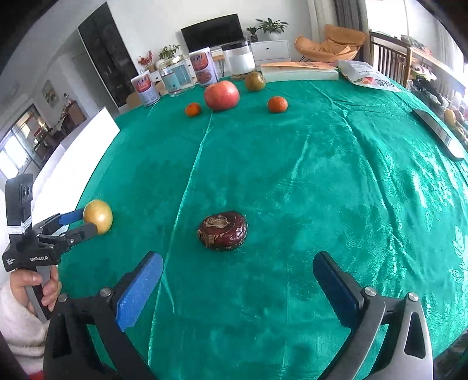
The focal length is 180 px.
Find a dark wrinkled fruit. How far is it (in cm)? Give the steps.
Location: (222, 230)
Edges: (197, 230), (247, 230)
Size in the image = 247 - 197 = 50 px
Real size: about 4.4 cm
Distance from the camera = focal length * real size / size in the image = 180 * 4.4 / 50 = 15.8 cm
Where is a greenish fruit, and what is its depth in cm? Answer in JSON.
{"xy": [255, 81], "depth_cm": 33.4}
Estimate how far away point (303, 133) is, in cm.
23.9
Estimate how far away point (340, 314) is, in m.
0.07
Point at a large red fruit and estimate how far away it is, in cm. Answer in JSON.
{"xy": [221, 95], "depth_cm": 29.6}
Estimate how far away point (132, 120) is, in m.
0.47
